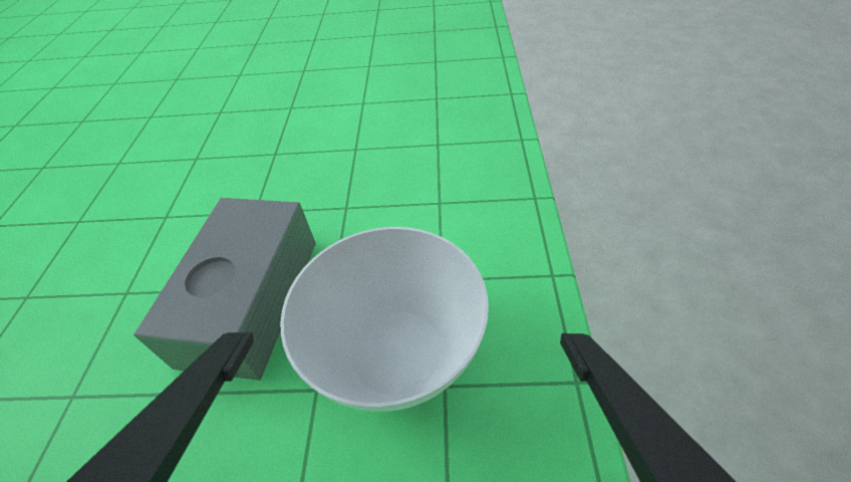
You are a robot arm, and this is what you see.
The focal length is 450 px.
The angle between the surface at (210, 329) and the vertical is 90 degrees.
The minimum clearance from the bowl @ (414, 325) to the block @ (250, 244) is 2.2 centimetres.
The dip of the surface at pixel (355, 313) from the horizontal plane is 56 degrees.
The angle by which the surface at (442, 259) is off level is 72 degrees.
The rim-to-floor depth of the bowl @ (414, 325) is 4.1 centimetres.
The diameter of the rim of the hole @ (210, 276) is 2.3 centimetres.
